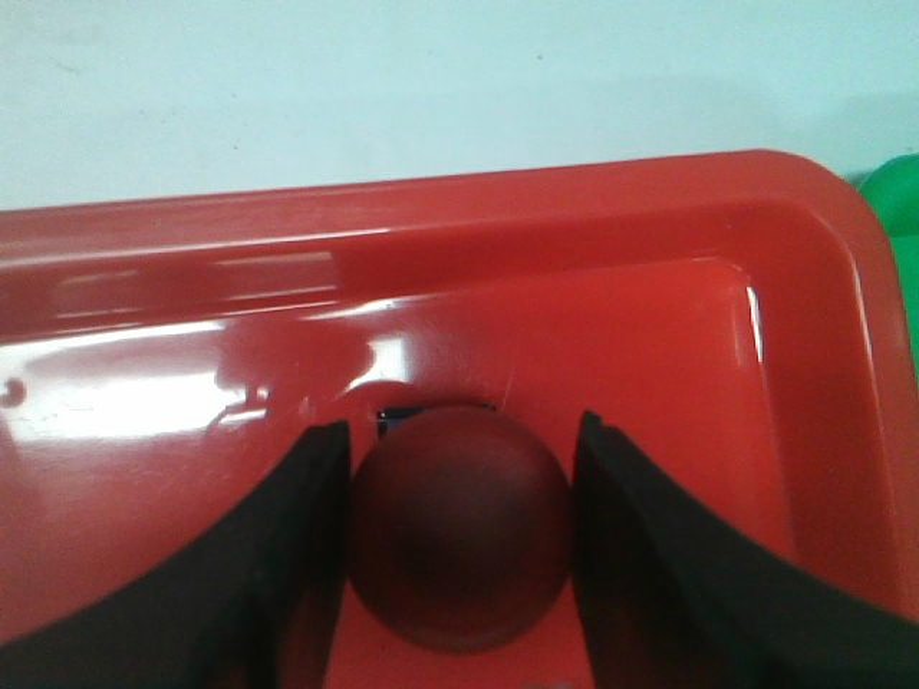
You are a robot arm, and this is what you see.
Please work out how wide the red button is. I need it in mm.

Approx. 36 mm.

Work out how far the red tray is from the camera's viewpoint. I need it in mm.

Approx. 206 mm.

